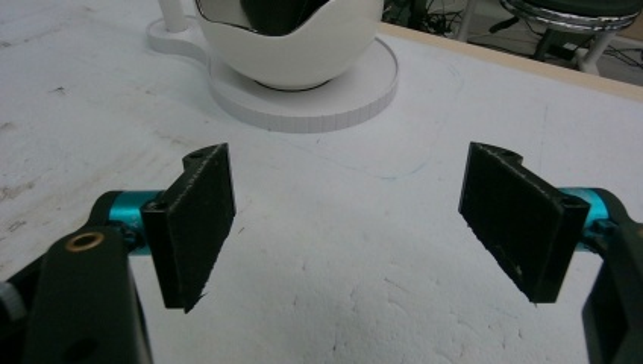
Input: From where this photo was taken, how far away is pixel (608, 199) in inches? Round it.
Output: 3 in.
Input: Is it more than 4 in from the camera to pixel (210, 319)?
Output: Yes.
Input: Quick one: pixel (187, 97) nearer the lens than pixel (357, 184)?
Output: No.
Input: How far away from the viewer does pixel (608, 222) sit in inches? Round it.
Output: 3 in.
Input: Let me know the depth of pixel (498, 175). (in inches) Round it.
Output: 4 in.
